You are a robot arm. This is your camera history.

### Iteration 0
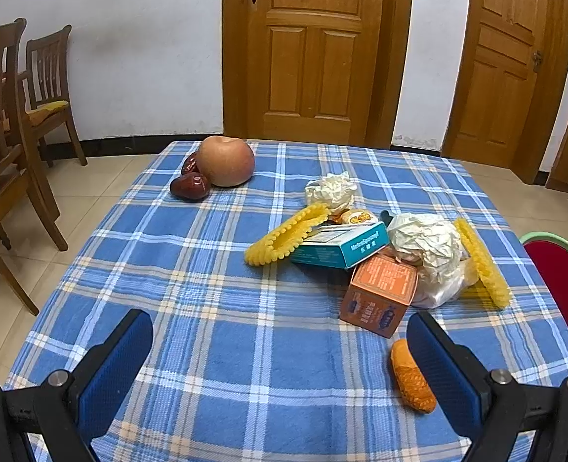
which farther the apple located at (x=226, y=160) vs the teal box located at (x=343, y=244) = the apple
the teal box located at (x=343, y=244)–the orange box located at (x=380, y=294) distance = 0.045 m

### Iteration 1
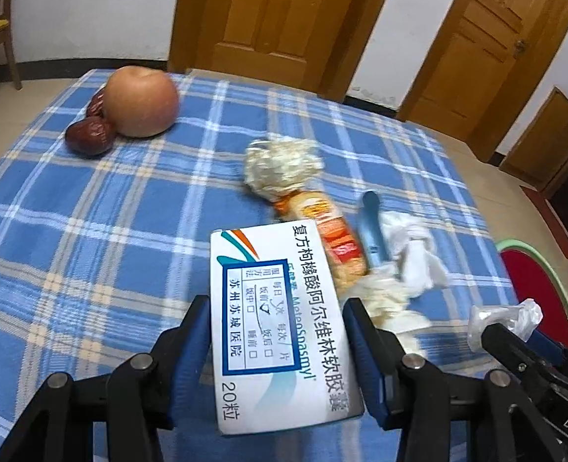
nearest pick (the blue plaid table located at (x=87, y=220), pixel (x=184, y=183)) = the blue plaid table located at (x=87, y=220)
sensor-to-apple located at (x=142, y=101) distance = 0.221 m

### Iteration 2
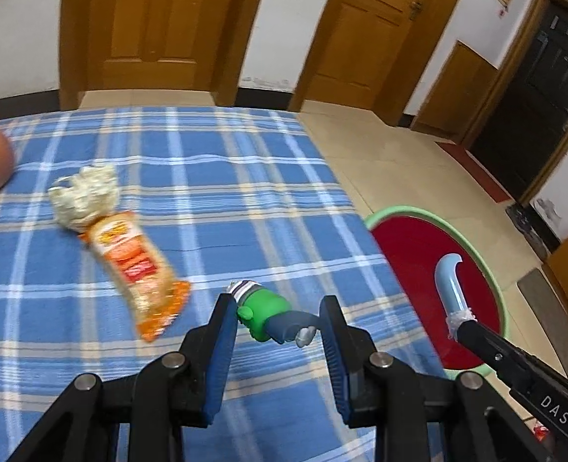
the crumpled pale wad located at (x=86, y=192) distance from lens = 0.187 m
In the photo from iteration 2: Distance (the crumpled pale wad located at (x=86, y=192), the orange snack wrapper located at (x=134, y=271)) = 0.070 m
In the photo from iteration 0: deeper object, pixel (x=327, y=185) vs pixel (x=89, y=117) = pixel (x=89, y=117)
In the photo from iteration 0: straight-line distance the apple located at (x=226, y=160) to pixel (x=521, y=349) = 0.386 m
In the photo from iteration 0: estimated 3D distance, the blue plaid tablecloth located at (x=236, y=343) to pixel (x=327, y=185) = 0.188 m
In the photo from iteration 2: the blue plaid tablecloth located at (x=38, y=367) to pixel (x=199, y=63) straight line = 1.770 m
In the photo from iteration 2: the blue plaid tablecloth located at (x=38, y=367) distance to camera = 0.135 m
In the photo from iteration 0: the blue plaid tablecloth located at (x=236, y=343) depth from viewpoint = 0.219 m
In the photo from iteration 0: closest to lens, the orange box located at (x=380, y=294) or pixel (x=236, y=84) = the orange box located at (x=380, y=294)
